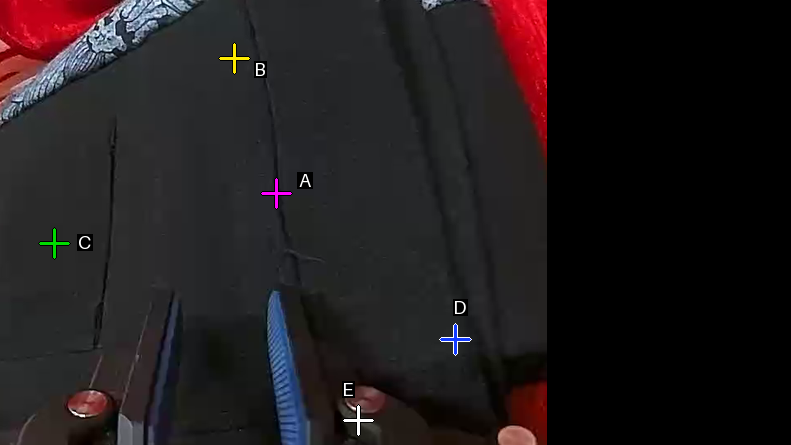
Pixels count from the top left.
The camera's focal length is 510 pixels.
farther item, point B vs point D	point B
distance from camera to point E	78 millimeters
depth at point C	194 millimeters
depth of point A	144 millimeters
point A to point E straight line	78 millimeters
